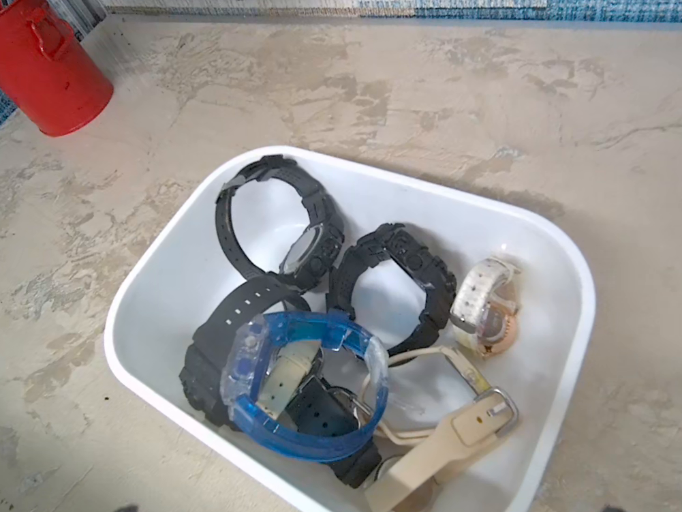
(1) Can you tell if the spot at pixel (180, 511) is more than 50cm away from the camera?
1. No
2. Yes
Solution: 1. No
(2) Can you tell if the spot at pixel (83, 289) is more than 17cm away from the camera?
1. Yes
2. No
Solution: 1. Yes
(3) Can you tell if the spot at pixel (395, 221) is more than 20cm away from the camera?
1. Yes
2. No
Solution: 1. Yes
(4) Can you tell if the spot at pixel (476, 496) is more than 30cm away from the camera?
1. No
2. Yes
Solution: 1. No
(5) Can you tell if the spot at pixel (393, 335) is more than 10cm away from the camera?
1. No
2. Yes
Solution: 2. Yes
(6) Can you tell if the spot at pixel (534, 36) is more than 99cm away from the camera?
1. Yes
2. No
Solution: 2. No
